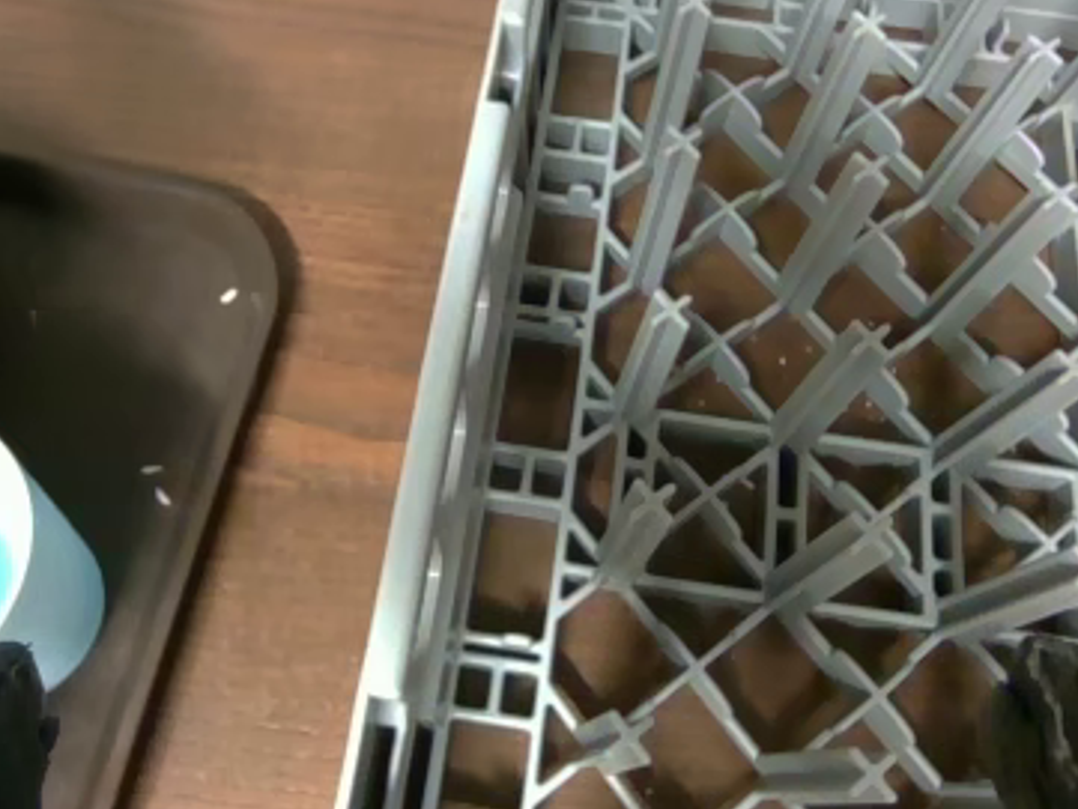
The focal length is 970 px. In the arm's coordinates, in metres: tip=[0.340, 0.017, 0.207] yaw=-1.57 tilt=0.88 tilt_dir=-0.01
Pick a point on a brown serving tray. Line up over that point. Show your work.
Brown serving tray: at (126, 255)
Going straight down, the gripper lands at: (500, 800)
Offset right in the picture ≈ -0.141 m
Offset up in the picture ≈ 0.184 m
Picture right, in the arm's axes = (cos(yaw), sin(yaw)) = (cos(-1.57), sin(-1.57)) = (0.001, -1.000)
Picture up, in the arm's axes = (-sin(yaw), cos(yaw)) = (1.000, 0.001)
Move = offset right × picture right + offset up × picture up = -0.141 × (0.001, -1.000) + 0.184 × (1.000, 0.001) = (0.184, 0.141) m
Target = tip + move = (0.340, 0.017) + (0.184, 0.141) = (0.524, 0.158) m
Length of the move = √(0.184² + 0.141²) = 0.232 m
Lined up already (within 0.02 m)? 0.232 ≥ 0.02, so no
